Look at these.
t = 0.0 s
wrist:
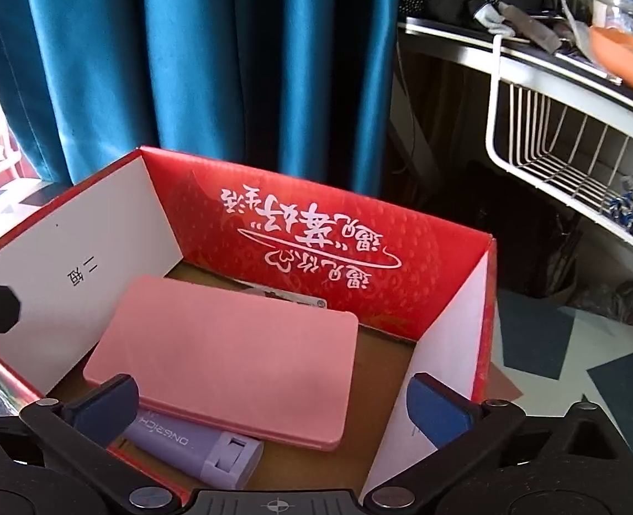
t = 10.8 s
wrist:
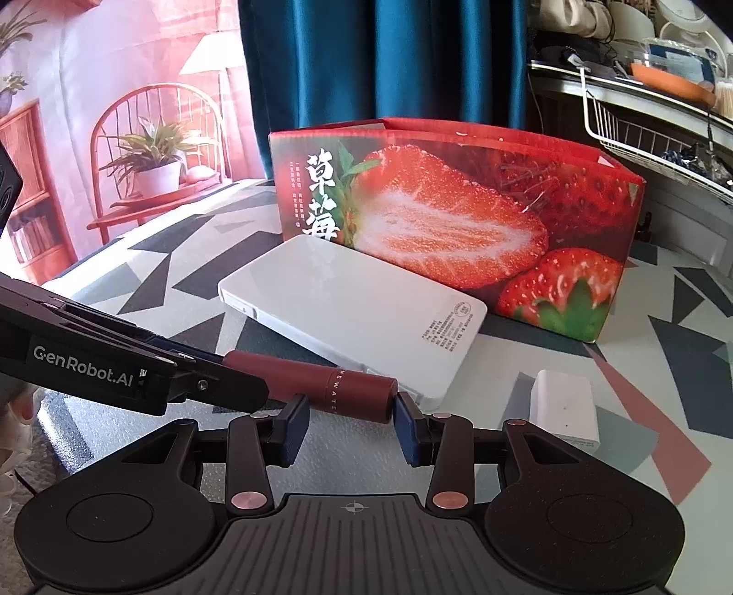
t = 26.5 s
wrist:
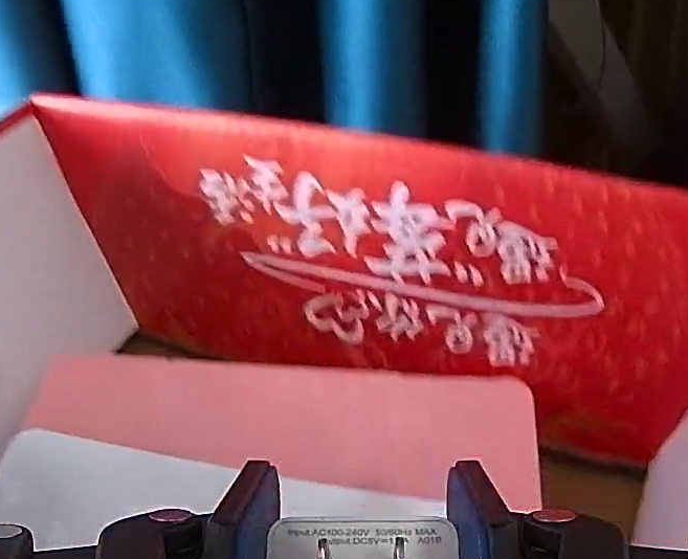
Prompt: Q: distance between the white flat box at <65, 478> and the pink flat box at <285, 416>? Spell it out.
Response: Eighty millimetres.

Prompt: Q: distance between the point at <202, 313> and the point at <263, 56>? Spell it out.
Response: One hundred fifty-seven millimetres.

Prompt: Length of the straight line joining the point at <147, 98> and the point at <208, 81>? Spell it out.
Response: Thirty-nine millimetres.

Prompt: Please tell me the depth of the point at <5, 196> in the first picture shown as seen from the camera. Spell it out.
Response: Five hundred twenty millimetres.

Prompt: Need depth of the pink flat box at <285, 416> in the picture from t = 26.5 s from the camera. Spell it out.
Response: Two hundred seventy-two millimetres.

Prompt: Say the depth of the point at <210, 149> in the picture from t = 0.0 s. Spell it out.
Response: Four hundred thirty-four millimetres.

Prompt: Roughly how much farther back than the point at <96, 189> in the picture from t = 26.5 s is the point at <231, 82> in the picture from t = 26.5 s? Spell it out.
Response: Seventy-four millimetres.

